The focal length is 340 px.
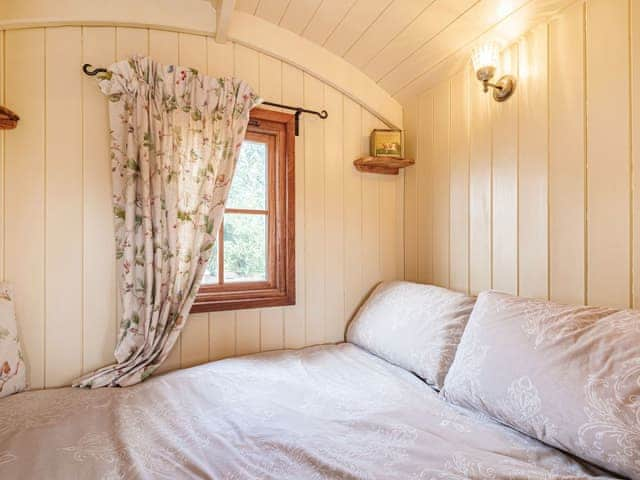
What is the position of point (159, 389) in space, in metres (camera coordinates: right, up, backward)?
(-0.61, -0.57, -1.29)

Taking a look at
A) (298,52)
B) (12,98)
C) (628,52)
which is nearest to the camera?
(628,52)

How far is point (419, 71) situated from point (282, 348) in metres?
1.70

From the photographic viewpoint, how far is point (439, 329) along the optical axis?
141 centimetres

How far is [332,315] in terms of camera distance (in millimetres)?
1969

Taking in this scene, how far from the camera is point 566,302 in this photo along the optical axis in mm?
1267

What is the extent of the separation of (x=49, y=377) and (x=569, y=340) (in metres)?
1.91

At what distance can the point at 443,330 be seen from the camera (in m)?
1.40

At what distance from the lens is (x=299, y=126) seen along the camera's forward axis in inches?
74.6

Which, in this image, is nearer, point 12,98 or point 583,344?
point 583,344

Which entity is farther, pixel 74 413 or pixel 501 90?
pixel 501 90

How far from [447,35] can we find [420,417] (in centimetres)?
163

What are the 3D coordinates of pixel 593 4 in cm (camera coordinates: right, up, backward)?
(96, 82, -118)

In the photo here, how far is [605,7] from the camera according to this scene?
3.76 ft

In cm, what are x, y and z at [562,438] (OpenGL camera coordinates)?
(61, -50, -85)

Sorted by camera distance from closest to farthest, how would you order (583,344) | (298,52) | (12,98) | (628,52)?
1. (583,344)
2. (628,52)
3. (12,98)
4. (298,52)

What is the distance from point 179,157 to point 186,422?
109 centimetres

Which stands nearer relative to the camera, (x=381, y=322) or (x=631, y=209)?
(x=631, y=209)

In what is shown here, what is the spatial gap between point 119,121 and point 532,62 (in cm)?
175

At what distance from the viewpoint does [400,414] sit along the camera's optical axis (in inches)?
43.1

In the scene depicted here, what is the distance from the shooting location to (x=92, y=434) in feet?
3.20

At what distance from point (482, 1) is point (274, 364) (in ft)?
5.87

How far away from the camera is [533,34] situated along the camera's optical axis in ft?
4.53
